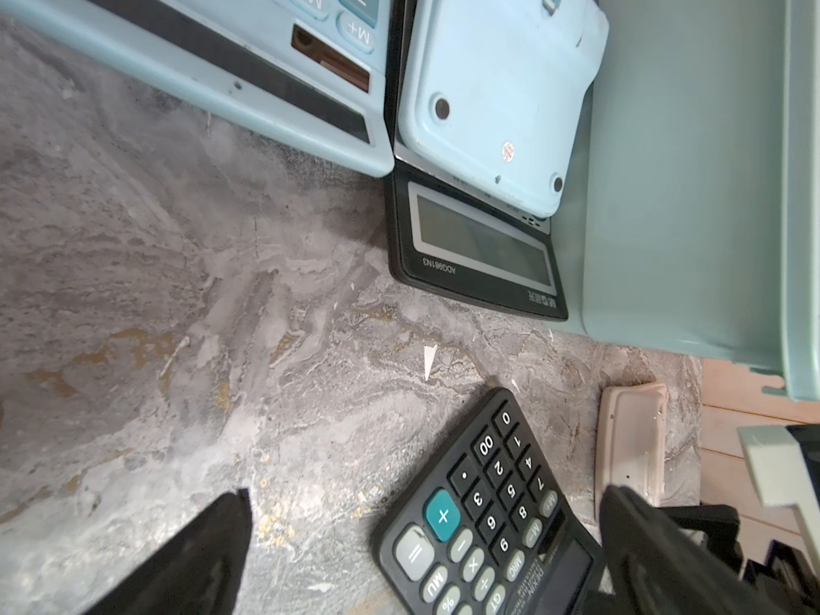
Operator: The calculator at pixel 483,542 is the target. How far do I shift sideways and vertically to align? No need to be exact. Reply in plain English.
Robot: Shift 1 inch right and 5 inches down.
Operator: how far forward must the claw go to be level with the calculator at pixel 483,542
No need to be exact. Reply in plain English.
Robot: Approximately 3 inches.
